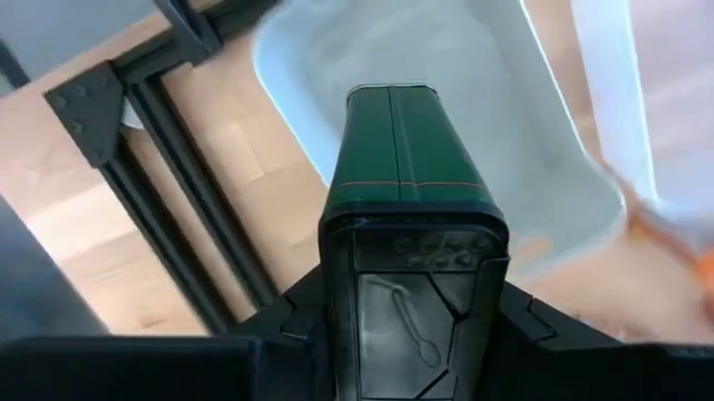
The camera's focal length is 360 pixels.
Q1. Could you figure out which of the dark green rectangular tin at pixel 407,146 and the spot at 223,16 is farther away?
A1. spot at 223,16

Q2. Which is the more faraway one, the spot at 300,176 or the spot at 345,187?
A2. spot at 300,176

Q3. From where this photo was taken, how far away is the spot at 100,144 in inches? Round it. Digits only.
A3. 11

Q4. How far back from the lens is the spot at 609,158 in inches? Round it. Digits only.
A4. 10

Q5. In this picture, how far from the camera is the spot at 657,333 in inches? Round it. Digits only.
A5. 12

Q6. What depth does the camera see the spot at 455,118 at in inches? Round it. Digits only.
A6. 10

